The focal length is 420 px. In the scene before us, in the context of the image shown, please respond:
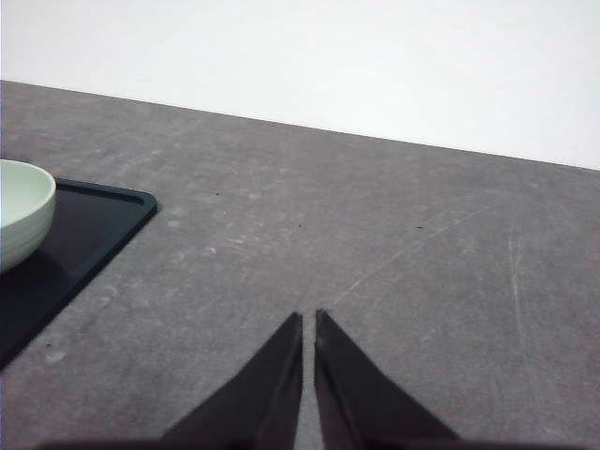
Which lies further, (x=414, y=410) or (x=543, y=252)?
(x=543, y=252)

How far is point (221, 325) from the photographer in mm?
303

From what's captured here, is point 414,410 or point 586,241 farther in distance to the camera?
point 586,241

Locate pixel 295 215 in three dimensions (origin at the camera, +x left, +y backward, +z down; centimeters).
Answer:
(1.3, -45.3, -0.9)

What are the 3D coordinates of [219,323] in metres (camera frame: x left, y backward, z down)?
(0.063, -0.304, 0.072)

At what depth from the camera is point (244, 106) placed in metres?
0.719

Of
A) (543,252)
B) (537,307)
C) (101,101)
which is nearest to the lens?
(537,307)

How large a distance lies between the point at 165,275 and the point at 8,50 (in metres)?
0.654

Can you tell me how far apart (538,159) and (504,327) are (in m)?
0.460

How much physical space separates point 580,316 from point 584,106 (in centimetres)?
43.0

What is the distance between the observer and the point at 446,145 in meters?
0.702

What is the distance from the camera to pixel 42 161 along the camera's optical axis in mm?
497

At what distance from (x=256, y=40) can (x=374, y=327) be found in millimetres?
521

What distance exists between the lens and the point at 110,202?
42.5 centimetres

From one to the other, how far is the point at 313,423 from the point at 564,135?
63.5 cm

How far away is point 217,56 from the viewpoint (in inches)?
27.00

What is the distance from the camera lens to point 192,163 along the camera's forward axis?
539 mm

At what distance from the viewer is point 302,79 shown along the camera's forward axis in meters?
0.684

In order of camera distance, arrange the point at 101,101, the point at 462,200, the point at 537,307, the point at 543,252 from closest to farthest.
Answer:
the point at 537,307 → the point at 543,252 → the point at 462,200 → the point at 101,101

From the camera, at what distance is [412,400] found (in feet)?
0.256

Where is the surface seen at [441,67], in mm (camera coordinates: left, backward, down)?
(-202, -646, -238)

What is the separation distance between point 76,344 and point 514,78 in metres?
0.656

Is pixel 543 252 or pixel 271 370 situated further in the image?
pixel 543 252
